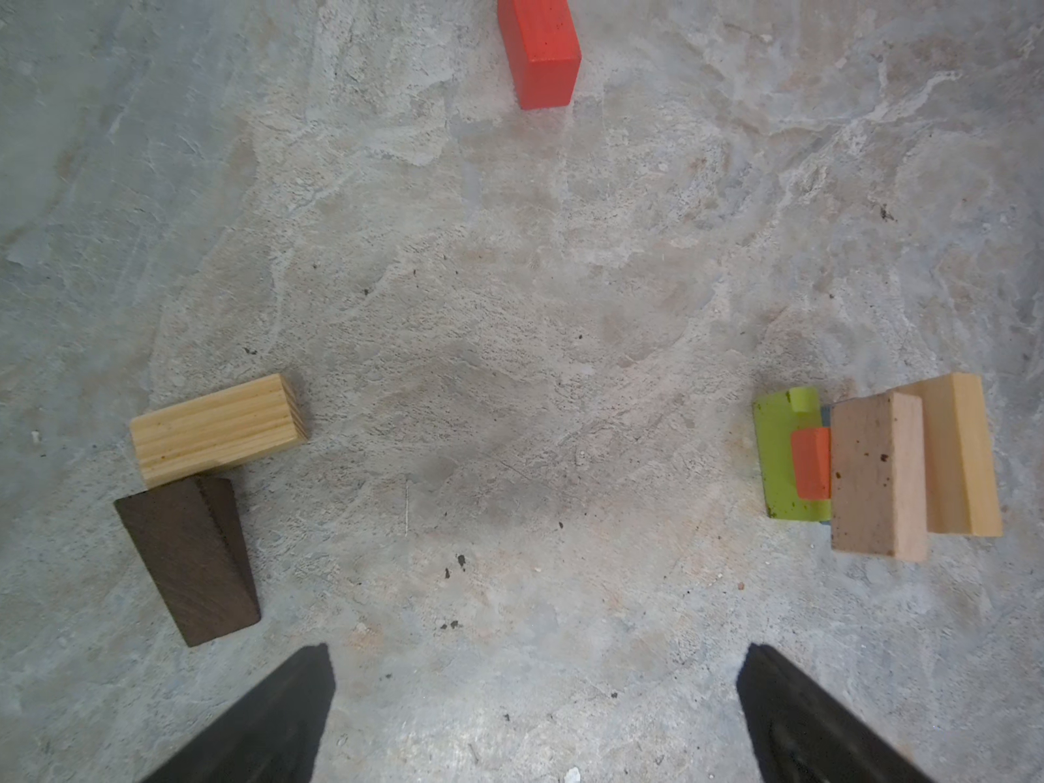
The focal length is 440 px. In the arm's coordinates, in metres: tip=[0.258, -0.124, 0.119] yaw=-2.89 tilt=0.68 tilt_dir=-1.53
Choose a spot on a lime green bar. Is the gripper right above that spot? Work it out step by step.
Lime green bar: pixel (776, 460)
Where the gripper would land: (492, 583)
Error right in the picture ≈ 0.143 m
Error up in the picture ≈ 0.053 m
Picture right, in the arm's axes = (cos(yaw), sin(yaw)) = (cos(-2.89), sin(-2.89)) = (-0.969, -0.249)
Picture up, in the arm's axes = (-sin(yaw), cos(yaw)) = (0.249, -0.969)
Move = error right × picture right + error up × picture up = 0.143 × (-0.969, -0.249) + 0.053 × (0.249, -0.969) = (-0.125, -0.087) m
New position = tip + move = (0.258, -0.124) + (-0.125, -0.087) = (0.133, -0.211) m
Length of the move = √((-0.125)² + (-0.087)²) = 0.152 m
Lined up (within 0.02 m)? 0.152 ≥ 0.02, so no
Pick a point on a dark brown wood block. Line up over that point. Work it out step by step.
Dark brown wood block: pixel (191, 558)
Where the gripper would land: (492, 583)
Error right in the picture ≈ -0.122 m
Error up in the picture ≈ 0.015 m
Picture right, in the arm's axes = (cos(yaw), sin(yaw)) = (cos(-2.89), sin(-2.89)) = (-0.969, -0.249)
Picture up, in the arm's axes = (-sin(yaw), cos(yaw)) = (0.249, -0.969)
Move = error right × picture right + error up × picture up = -0.122 × (-0.969, -0.249) + 0.015 × (0.249, -0.969) = (0.122, 0.016) m
New position = tip + move = (0.258, -0.124) + (0.122, 0.016) = (0.380, -0.108) m
Length of the move = √(0.122² + 0.016²) = 0.123 m
Already lined up (within 0.02 m)? 0.123 ≥ 0.02, so no
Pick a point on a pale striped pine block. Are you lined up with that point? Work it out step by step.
Pale striped pine block: pixel (216, 427)
Where the gripper would land: (492, 583)
Error right in the picture ≈ -0.118 m
Error up in the picture ≈ 0.064 m
Picture right, in the arm's axes = (cos(yaw), sin(yaw)) = (cos(-2.89), sin(-2.89)) = (-0.969, -0.249)
Picture up, in the arm's axes = (-sin(yaw), cos(yaw)) = (0.249, -0.969)
Move = error right × picture right + error up × picture up = -0.118 × (-0.969, -0.249) + 0.064 × (0.249, -0.969) = (0.130, -0.033) m
New position = tip + move = (0.258, -0.124) + (0.130, -0.033) = (0.388, -0.157) m
Length of the move = √(0.130² + (-0.033)²) = 0.134 m
Lined up (within 0.02 m)? 0.134 ≥ 0.02, so no
